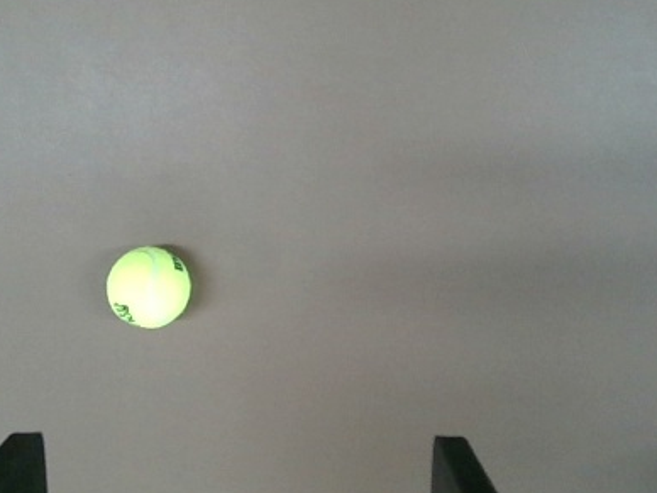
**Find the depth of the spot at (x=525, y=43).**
It's about 21.7in away.

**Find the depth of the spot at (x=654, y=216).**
It's about 22.8in away.

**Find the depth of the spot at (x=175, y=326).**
It's about 23.1in away.

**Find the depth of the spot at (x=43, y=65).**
It's about 21.3in away.

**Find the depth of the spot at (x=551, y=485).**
It's about 24.5in away.

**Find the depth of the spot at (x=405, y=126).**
It's about 22.1in away.

